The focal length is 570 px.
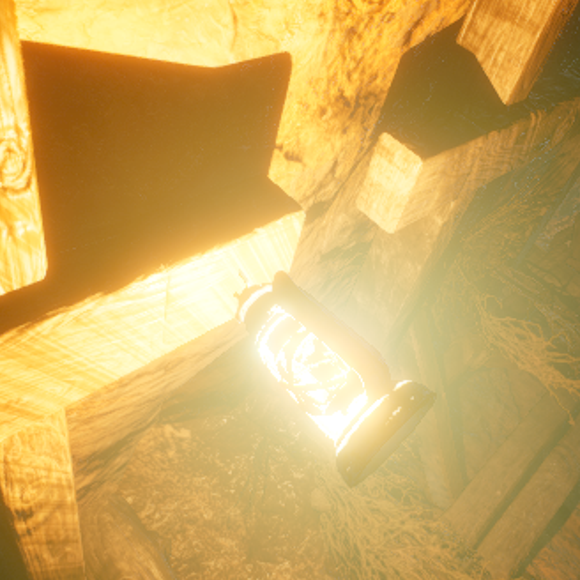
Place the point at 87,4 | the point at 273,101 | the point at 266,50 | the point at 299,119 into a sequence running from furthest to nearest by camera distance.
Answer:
the point at 299,119 > the point at 273,101 > the point at 266,50 > the point at 87,4

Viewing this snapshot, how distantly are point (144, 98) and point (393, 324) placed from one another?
1755mm

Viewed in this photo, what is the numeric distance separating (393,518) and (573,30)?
2.88 metres

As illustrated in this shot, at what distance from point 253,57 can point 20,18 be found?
0.49 metres

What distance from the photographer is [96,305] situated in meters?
1.00

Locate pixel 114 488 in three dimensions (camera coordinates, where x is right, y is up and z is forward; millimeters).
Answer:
(-834, -957, 2876)

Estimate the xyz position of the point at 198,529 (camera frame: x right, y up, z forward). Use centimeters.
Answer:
(-46, -126, 309)

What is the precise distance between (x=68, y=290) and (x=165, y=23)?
59 centimetres

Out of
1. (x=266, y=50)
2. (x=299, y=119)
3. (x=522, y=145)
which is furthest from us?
(x=522, y=145)

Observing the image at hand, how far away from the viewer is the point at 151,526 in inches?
119

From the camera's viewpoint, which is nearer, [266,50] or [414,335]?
[266,50]

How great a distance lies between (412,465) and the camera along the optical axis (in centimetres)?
403

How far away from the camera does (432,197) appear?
1747 millimetres

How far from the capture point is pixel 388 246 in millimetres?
2501

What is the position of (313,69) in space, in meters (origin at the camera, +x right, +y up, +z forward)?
(0.07, 0.61, 1.55)

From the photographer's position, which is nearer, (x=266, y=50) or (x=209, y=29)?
(x=209, y=29)

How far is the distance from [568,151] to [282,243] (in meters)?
3.04

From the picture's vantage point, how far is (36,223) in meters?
0.88

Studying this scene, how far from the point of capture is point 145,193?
1.47 m

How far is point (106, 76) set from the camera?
1.19m

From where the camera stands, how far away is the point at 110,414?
2.32m

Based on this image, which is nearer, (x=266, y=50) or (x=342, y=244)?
(x=266, y=50)

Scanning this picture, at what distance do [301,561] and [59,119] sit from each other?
2.58 meters
